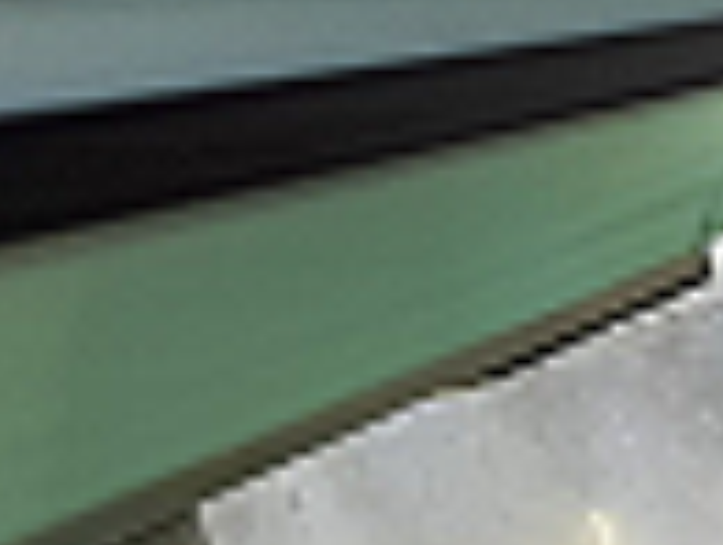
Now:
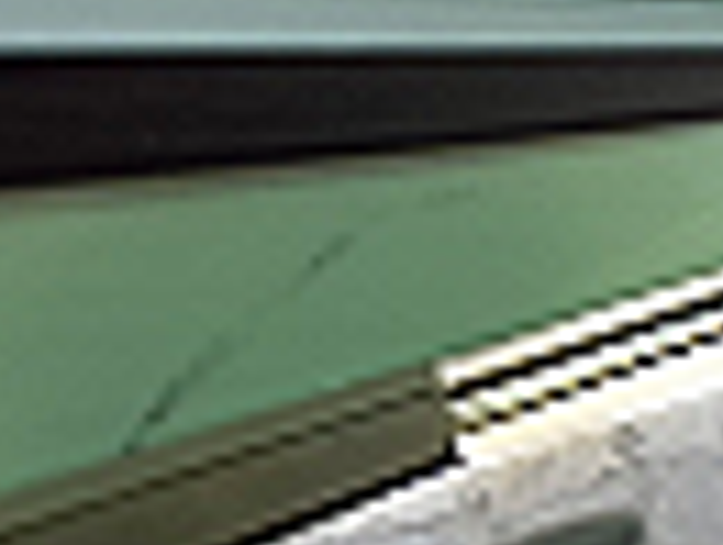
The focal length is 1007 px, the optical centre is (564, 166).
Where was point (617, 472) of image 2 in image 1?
[650, 322]
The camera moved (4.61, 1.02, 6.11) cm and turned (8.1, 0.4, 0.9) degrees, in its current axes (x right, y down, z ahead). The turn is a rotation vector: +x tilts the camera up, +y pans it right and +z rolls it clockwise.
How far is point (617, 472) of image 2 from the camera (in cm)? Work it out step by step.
Match in image 1: (650, 322)
Lens distortion: small
Without the rotation = (650, 322) rotated by (-8.1, -0.4, -0.9) degrees = (649, 471)
Shift in x = 649 - 617 = 32 px
Pixels from centre = 649 - 564 = 85 px
Depth = (focal length * move right - pixels from centre * move ahead) / shift = (1007 * 4.61 - 85 * 6.11) / 32 = (4642.27 - 519.35) / 32 = 4122.92 / 32 = 128.8 cm
